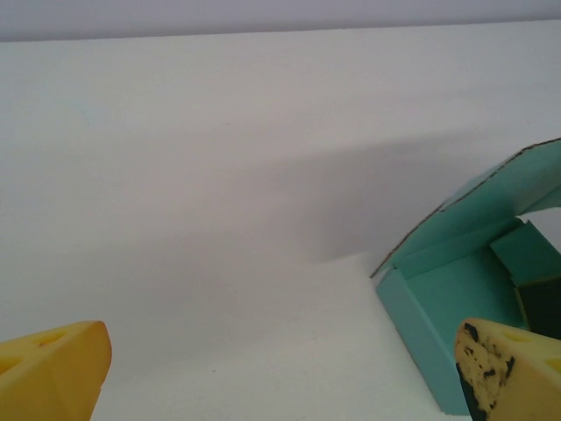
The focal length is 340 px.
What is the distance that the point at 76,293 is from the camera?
26.1cm

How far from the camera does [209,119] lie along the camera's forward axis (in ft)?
1.246

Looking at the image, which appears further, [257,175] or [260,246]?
[257,175]

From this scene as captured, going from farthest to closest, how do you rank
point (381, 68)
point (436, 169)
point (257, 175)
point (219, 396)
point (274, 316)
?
1. point (381, 68)
2. point (436, 169)
3. point (257, 175)
4. point (274, 316)
5. point (219, 396)

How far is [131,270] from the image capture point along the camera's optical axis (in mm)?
277

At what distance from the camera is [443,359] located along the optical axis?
0.231 metres

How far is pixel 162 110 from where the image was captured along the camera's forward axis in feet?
1.243

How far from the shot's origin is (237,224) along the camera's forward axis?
31.2 cm

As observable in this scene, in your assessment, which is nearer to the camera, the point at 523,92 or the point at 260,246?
the point at 260,246

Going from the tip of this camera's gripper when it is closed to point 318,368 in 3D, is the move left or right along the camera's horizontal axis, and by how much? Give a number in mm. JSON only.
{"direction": "right", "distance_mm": 28}

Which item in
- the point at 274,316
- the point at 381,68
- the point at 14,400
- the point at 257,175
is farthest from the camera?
the point at 381,68

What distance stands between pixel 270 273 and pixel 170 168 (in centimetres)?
14.4

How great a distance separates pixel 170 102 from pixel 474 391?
386 millimetres

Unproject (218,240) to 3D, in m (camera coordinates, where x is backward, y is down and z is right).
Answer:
(-0.301, 0.026, -0.051)

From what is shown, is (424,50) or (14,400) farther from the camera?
(424,50)

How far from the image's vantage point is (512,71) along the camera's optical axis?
51.5 centimetres

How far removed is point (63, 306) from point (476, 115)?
1.640 ft

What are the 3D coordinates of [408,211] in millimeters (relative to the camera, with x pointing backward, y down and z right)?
(-343, 1, 131)

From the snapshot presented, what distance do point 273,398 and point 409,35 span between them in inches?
21.41

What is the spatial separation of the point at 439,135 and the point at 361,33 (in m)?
0.219

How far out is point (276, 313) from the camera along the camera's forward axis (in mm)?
272

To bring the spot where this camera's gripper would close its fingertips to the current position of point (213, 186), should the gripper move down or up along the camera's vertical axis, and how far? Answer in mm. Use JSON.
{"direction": "up", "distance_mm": 58}

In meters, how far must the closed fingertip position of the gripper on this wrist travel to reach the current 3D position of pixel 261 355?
0.176

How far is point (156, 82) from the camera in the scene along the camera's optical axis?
40.3cm

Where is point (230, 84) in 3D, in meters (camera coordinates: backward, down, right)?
(-0.417, -0.153, -0.058)

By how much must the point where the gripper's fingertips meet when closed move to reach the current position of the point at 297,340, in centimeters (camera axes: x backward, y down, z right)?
(-16.9, 6.5, 1.3)

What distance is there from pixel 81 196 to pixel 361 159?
0.922 ft
